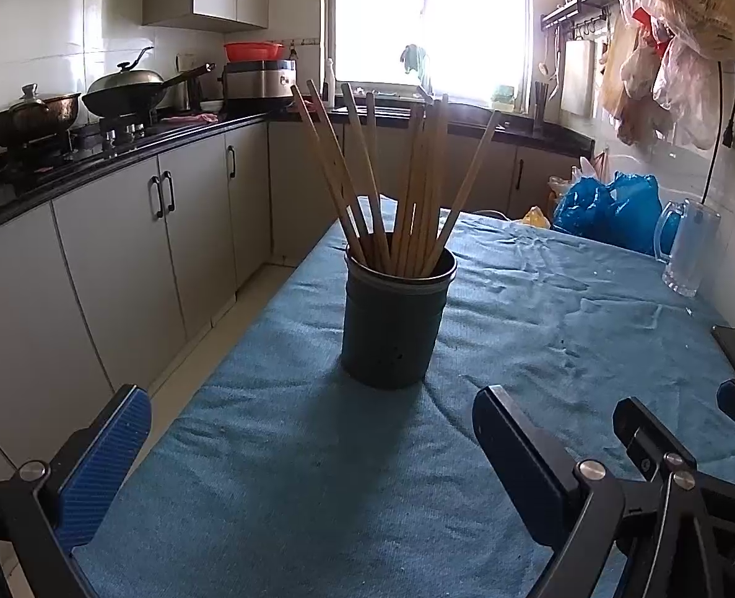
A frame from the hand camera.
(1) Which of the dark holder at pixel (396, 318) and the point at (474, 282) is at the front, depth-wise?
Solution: The dark holder at pixel (396, 318)
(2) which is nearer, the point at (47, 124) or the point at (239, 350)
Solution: The point at (239, 350)
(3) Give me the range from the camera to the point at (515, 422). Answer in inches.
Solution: 3.5 inches
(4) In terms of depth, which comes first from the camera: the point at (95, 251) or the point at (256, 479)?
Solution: The point at (256, 479)
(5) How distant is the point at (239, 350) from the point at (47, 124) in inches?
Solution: 34.8 inches
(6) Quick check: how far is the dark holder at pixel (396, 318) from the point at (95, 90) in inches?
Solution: 49.0 inches
